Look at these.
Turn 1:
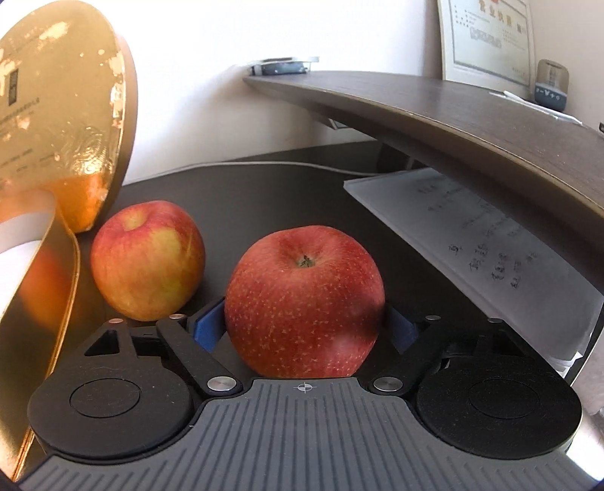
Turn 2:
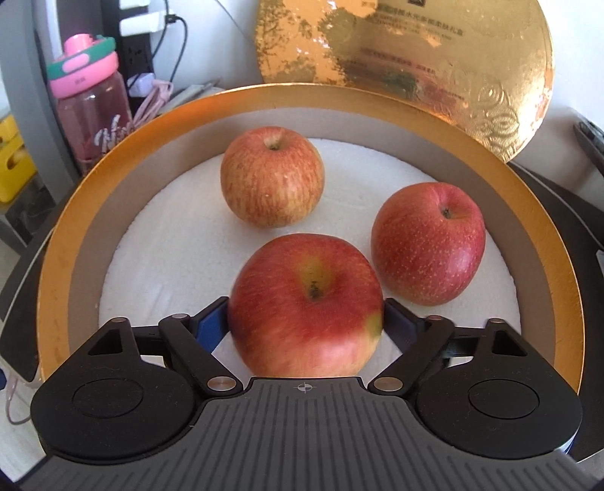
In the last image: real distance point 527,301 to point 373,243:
15.1 centimeters
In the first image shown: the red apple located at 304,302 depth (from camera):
10.6 centimeters
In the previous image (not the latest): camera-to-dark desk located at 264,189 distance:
32.6 centimeters
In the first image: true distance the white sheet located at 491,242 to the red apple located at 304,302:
21.7 centimeters
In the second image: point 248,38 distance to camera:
34.4 centimeters
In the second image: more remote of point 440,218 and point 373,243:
Point 373,243
